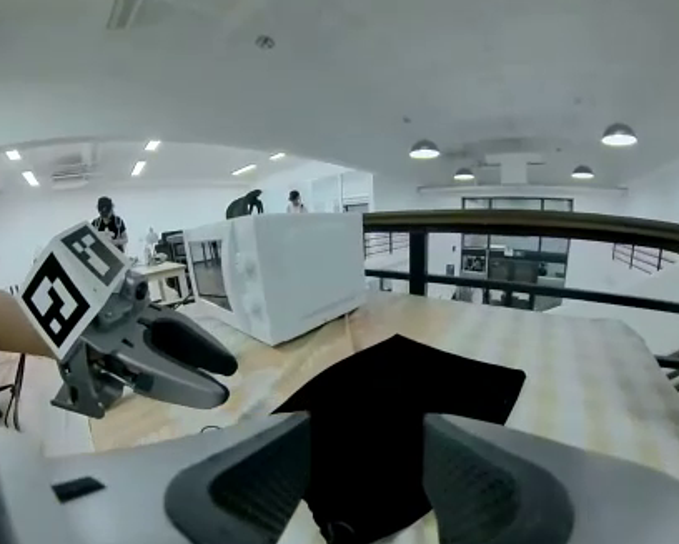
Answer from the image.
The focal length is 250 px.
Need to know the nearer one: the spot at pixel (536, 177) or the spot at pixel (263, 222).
The spot at pixel (263, 222)
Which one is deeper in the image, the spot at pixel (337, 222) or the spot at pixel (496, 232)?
The spot at pixel (496, 232)
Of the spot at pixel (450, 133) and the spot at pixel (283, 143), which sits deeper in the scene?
The spot at pixel (450, 133)
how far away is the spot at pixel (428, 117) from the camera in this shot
414 cm
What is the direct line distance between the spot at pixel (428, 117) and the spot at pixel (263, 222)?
499 cm
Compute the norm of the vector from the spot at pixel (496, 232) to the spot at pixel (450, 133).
519 cm
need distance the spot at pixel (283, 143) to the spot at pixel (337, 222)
355 cm
